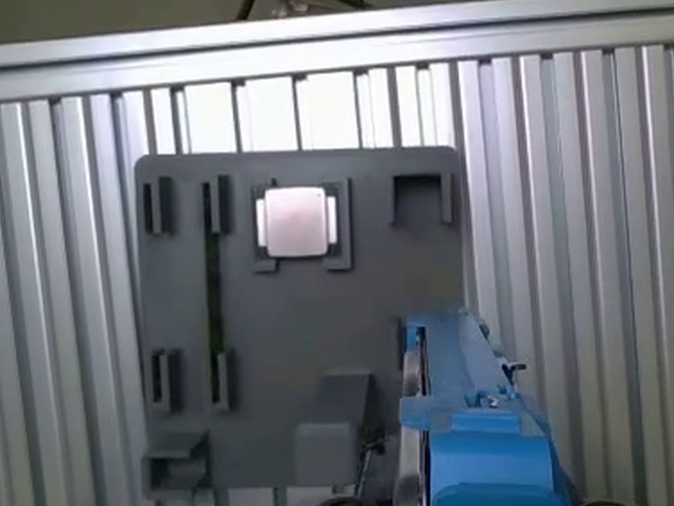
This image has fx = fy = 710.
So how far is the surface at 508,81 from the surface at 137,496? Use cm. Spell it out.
thirty-six centimetres
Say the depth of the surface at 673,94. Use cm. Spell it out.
forty-four centimetres
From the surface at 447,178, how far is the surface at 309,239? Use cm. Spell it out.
nine centimetres
